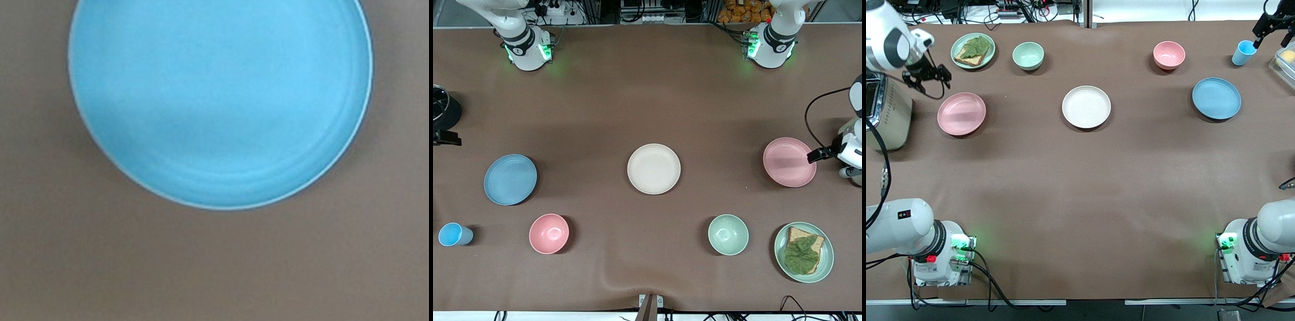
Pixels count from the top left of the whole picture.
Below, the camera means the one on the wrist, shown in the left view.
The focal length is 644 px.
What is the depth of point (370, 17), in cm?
42.7
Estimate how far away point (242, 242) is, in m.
0.491
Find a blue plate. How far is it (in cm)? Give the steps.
Location: (219, 61)
Edge pixels: (68, 60), (371, 60)
Size in the image = 371 − 68 = 303 px
True size ≈ 20.6 cm
Depth = focal length × true size / size in the image = 644 × 20.6 / 303 = 43.8 cm
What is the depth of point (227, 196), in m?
0.467
